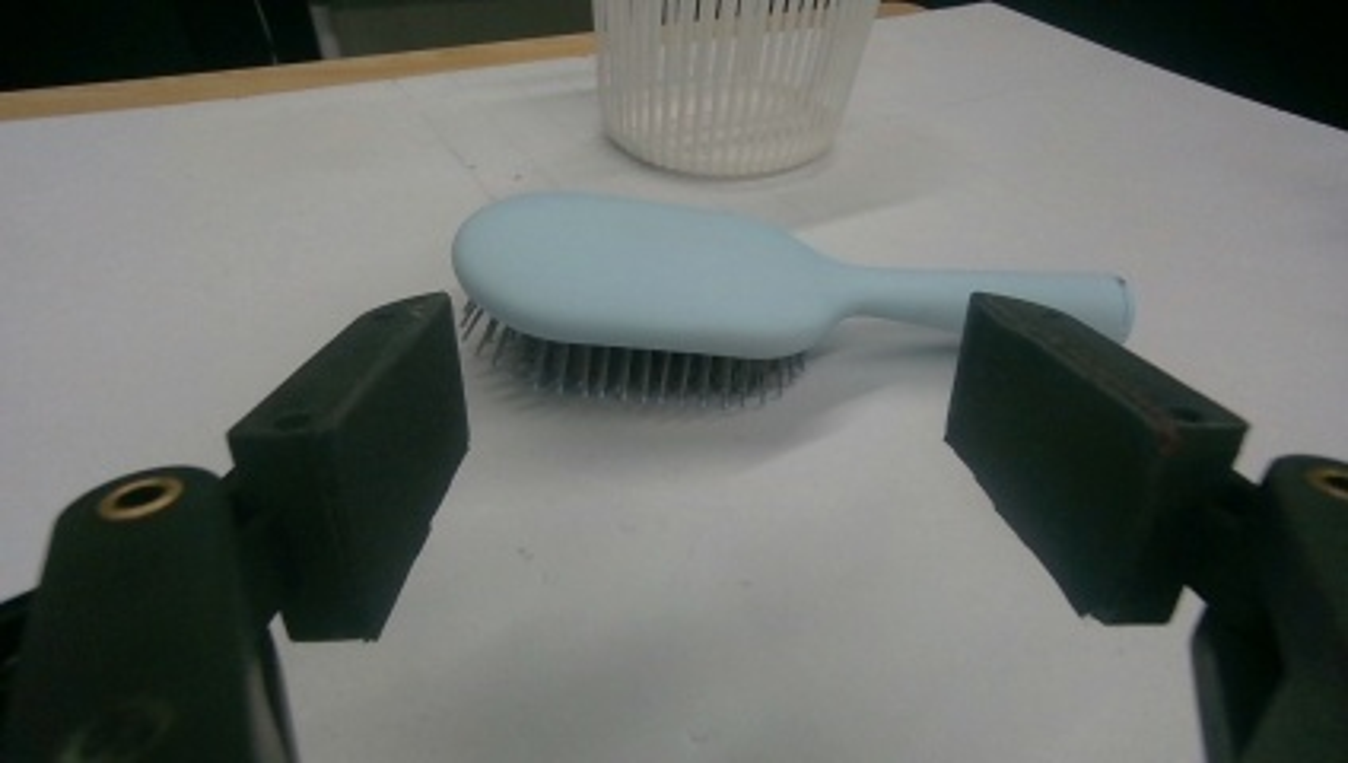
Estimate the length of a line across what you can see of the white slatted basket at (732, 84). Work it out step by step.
Real size: about 11.9 cm
Opposite edges: (602, 89), (850, 89)
Apparent size = 850 - 602 = 248 px
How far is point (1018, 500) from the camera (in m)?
0.093
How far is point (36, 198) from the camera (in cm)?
27.4
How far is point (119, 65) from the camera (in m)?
1.241
